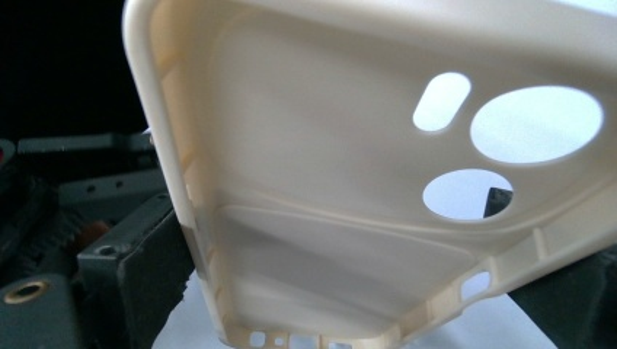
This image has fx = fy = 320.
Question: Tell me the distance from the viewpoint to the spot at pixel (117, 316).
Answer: 6.1 centimetres

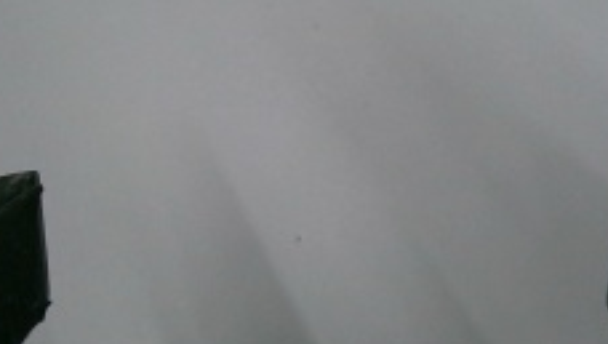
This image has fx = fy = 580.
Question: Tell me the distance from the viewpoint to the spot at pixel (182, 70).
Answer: 18.7 centimetres

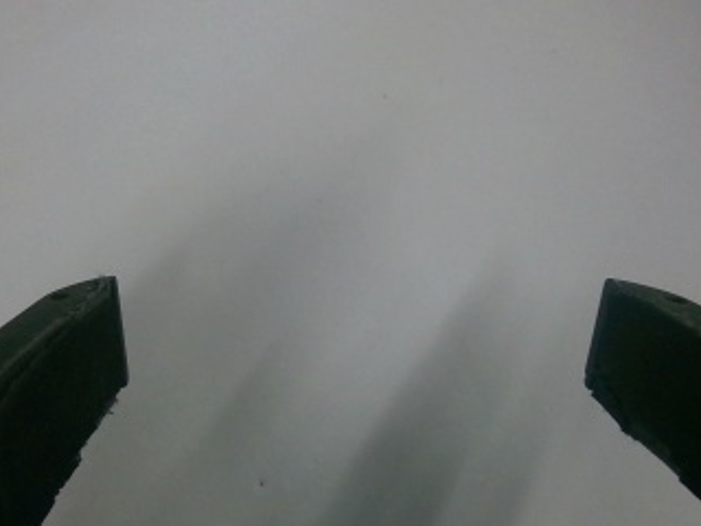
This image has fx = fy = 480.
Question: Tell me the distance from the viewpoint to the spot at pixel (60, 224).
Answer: 14.7 centimetres

